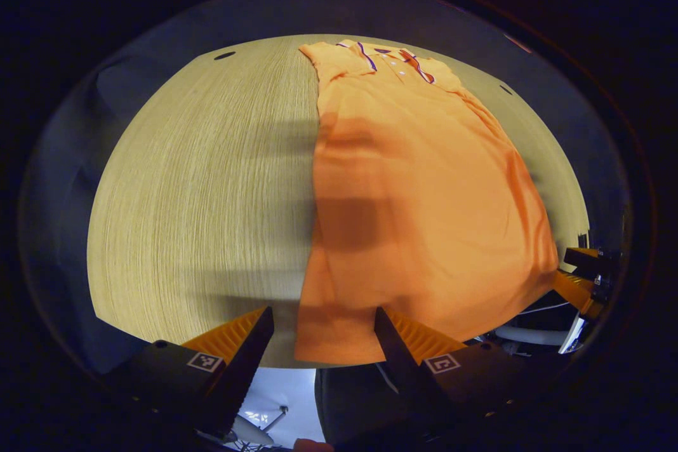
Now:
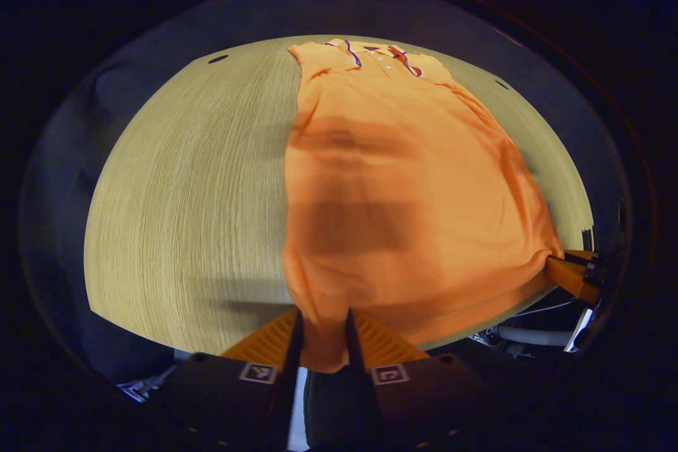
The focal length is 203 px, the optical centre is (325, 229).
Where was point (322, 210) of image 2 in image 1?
[351, 219]
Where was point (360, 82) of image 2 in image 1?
[376, 87]
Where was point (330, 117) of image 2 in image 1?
[352, 124]
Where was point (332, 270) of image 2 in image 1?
[361, 276]
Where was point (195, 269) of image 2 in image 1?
[219, 277]
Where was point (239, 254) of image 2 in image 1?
[268, 262]
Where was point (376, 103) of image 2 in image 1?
[394, 111]
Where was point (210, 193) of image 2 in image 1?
[232, 199]
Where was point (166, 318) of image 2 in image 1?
[186, 327]
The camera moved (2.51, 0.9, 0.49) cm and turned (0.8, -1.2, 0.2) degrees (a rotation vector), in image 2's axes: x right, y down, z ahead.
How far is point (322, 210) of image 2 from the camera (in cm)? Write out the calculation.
In image 1: (351, 219)
Lens distortion: small
Corrected for the turn = (351, 219) rotated by (-0.8, 1.2, -0.2) degrees = (355, 222)
Parallax in x = 355 - 322 = 33 px
Pixels from centre = 355 - 325 = 30 px
Depth = (focal length × move right - pixels from centre × move ahead) / parallax = (203 × 2.51 - 30 × 0.49) / 33 = (509.53 - 14.7) / 33 = 494.83 / 33 = 15.0 cm
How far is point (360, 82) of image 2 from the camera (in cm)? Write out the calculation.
In image 1: (376, 87)
Lens distortion: too large to triangulate
Estimated depth ≈ 19.2 cm
